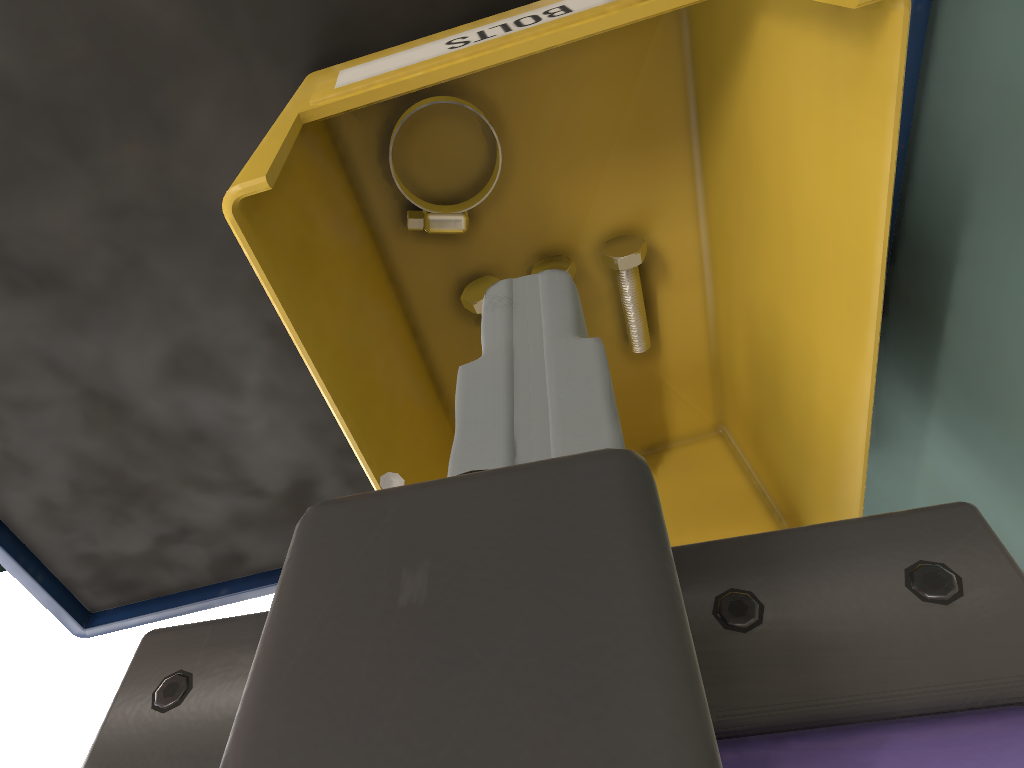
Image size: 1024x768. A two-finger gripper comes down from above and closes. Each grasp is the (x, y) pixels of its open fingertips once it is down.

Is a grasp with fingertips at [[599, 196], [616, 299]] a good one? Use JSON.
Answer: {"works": true}

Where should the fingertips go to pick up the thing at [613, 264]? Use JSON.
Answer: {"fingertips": [[610, 200], [624, 291]]}

